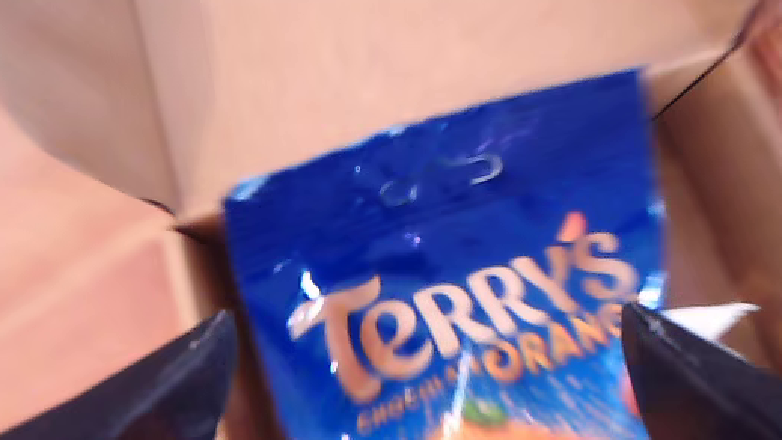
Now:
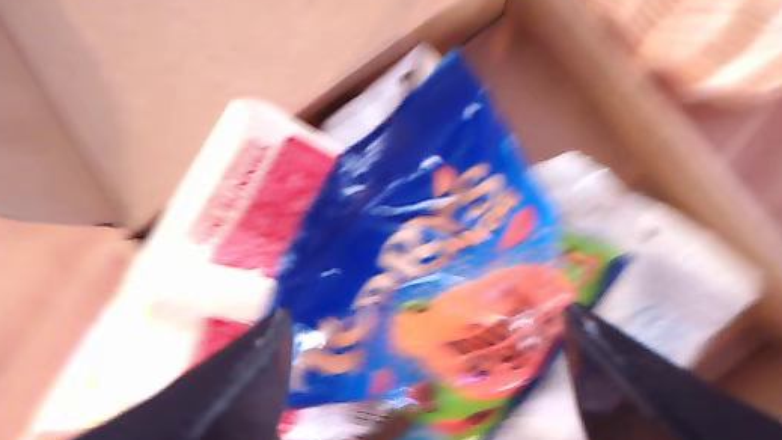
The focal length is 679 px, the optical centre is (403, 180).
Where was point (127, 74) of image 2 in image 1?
[241, 46]
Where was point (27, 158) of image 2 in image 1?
[101, 101]
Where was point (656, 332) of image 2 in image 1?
out of view
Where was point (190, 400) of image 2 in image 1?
on the gripper
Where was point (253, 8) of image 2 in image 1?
[402, 19]
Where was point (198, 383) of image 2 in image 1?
on the gripper
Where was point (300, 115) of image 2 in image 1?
hidden
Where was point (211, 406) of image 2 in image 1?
on the gripper
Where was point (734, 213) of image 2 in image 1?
out of view
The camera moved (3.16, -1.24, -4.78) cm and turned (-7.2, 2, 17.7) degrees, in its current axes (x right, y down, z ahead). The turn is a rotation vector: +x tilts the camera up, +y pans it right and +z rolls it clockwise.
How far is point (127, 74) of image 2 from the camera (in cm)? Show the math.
Match in image 1: (241, 46)
Lens distortion: small
Without the rotation = (241, 46) rotated by (7.2, -2, -17.7) degrees = (163, 17)
Shift in y = 17 - 74 = -57 px
Pixels from centre = 17 - 180 = -163 px
Depth = (focal length · move down - pixels from centre · move ahead) / shift = (679 · (-1.24) - (-163) · (-4.78)) / (-57) = (-841.96 - 779.14) / (-57) = -1621.1 / (-57) = 28.4 cm
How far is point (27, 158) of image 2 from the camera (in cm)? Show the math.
Match in image 1: (101, 101)
Lens distortion: small
Without the rotation = (101, 101) rotated by (7.2, -2, -17.7) degrees = (45, 116)
Shift in y = 116 - 158 = -42 px
Pixels from centre = 116 - 180 = -64 px
Depth = (focal length · move down - pixels from centre · move ahead) / shift = (679 · (-1.24) - (-64) · (-4.78)) / (-42) = (-841.96 - 305.92) / (-42) = -1147.88 / (-42) = 27.3 cm
